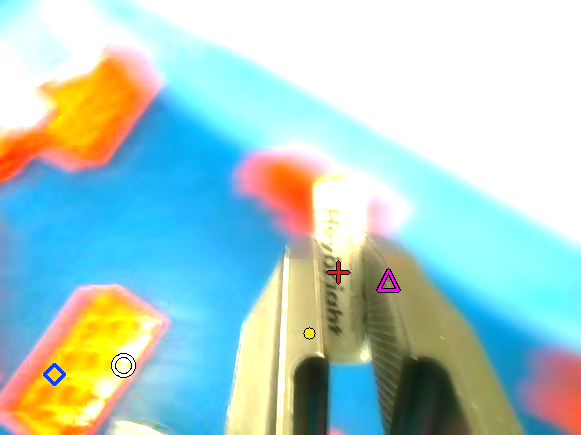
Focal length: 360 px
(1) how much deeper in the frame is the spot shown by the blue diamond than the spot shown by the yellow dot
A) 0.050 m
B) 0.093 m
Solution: B
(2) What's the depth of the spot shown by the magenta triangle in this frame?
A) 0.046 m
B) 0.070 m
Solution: B
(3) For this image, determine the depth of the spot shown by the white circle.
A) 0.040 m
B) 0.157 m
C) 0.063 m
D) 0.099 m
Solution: B
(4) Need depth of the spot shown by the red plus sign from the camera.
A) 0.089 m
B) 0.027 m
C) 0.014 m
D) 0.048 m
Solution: A
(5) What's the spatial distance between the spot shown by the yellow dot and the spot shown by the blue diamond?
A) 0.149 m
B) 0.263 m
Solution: A
